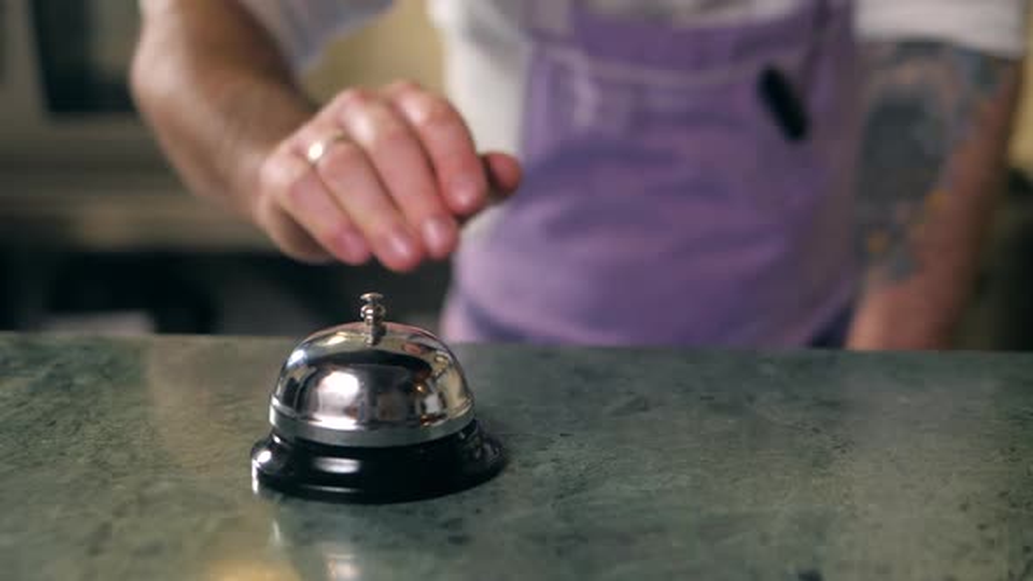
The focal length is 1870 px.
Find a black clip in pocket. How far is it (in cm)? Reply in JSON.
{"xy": [783, 104], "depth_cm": 111.8}
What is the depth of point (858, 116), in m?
1.213
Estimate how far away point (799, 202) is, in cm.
113.8
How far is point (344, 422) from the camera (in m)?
0.621
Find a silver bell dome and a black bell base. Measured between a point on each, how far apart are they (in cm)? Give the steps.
Silver bell dome: at (370, 385), depth ≈ 62.3 cm
Black bell base: at (375, 468), depth ≈ 61.8 cm
Difference across the image ≈ 2.7 cm
Depth difference = 62.3 - 61.8 = 0.5 cm
Total distance = √(difference across the image² + depth difference²) = √(2.7² + 0.5²) = 2.7 cm
